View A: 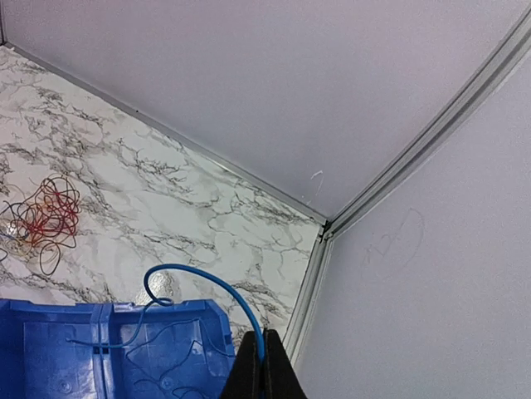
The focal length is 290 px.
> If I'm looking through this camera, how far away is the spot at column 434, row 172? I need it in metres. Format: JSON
{"estimate_m": 0.386}
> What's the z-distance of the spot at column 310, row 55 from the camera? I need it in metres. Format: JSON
{"estimate_m": 0.416}
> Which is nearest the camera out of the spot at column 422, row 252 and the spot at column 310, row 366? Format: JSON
{"estimate": "spot at column 422, row 252"}
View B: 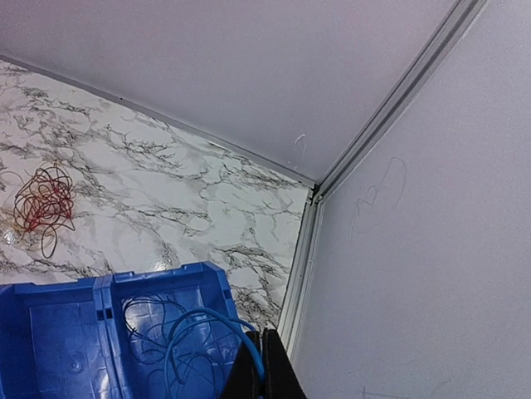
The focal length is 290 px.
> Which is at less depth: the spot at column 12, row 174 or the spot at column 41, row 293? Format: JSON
{"estimate": "spot at column 41, row 293"}
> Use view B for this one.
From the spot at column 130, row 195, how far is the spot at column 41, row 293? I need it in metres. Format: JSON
{"estimate_m": 0.238}
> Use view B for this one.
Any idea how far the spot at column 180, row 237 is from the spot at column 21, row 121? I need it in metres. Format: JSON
{"estimate_m": 0.466}
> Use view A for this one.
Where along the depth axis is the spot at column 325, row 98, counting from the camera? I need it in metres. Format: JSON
{"estimate_m": 0.461}
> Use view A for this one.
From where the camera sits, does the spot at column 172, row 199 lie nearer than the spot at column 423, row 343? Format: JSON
{"estimate": false}
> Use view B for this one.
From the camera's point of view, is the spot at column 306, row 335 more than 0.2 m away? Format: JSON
{"estimate": true}
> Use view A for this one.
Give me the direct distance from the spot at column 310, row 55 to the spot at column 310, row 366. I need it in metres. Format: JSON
{"estimate_m": 0.507}
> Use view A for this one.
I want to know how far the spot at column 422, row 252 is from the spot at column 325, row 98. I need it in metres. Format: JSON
{"estimate_m": 0.293}
